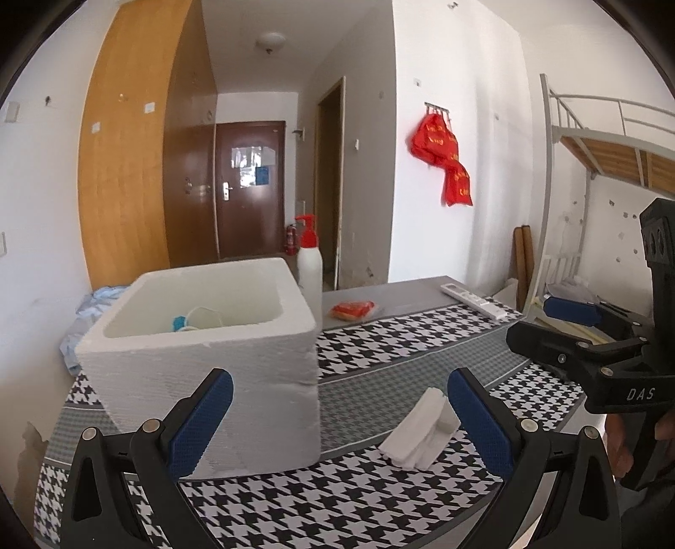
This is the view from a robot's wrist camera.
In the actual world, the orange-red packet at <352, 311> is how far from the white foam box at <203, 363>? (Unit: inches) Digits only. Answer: 14.4
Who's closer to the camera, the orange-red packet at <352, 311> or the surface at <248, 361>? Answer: surface at <248, 361>
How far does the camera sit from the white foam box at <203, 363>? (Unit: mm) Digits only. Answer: 136
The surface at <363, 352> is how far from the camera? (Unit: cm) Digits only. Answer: 39.9
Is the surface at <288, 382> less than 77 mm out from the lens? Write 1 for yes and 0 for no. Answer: 0
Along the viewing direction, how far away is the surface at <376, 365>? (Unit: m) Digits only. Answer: 0.369
